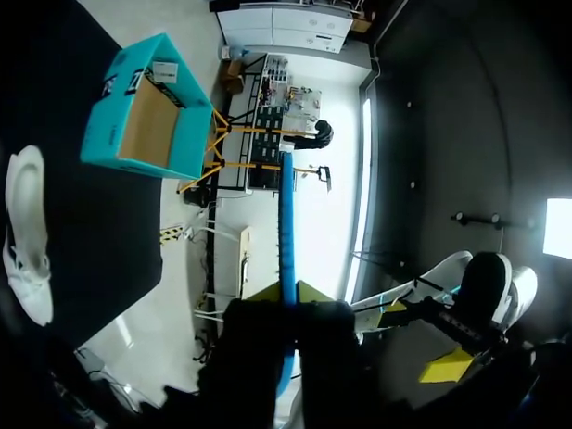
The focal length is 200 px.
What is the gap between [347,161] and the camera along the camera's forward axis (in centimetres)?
303.4

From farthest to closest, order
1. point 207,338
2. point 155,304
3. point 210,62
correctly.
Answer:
point 207,338 → point 210,62 → point 155,304

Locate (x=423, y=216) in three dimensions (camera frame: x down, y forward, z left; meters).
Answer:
(0.035, 2.533, -2.164)

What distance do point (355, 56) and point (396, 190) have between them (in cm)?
245.6

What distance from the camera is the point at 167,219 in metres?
1.838

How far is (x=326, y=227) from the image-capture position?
3.104 metres

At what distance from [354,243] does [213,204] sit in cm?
237.9

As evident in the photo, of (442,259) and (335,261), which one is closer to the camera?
(442,259)

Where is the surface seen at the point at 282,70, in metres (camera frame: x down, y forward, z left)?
(-2.383, 2.602, 0.069)

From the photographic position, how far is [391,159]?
2885mm

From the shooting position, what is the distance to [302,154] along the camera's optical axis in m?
2.984

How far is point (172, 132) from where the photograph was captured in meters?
0.596

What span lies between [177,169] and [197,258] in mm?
2448

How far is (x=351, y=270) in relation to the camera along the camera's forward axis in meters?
2.893

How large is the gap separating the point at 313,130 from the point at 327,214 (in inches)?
53.83

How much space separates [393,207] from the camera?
2.959 meters

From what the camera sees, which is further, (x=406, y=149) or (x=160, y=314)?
(x=406, y=149)
